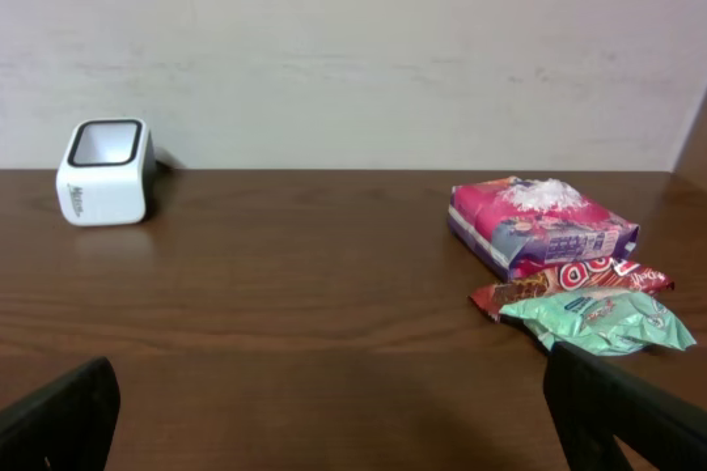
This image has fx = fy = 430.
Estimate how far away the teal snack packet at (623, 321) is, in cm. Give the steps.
True span ≈ 10.9 cm
Edges: (524, 321), (681, 321)
Span in the image = 681 - 524 = 157 px
Distance = focal length · true span / span in the image = 430 · 10.9 / 157 = 29.9 cm
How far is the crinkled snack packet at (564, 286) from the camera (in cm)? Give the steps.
True span ≈ 16.0 cm
Edges: (475, 302), (656, 270)
Span in the image = √((656 - 475)² + (302 - 270)²) = 184 px
Distance = focal length · true span / span in the image = 430 · 16.0 / 184 = 37.4 cm
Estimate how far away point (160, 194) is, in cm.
54.4
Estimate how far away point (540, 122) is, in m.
0.596
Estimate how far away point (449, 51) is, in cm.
54.1
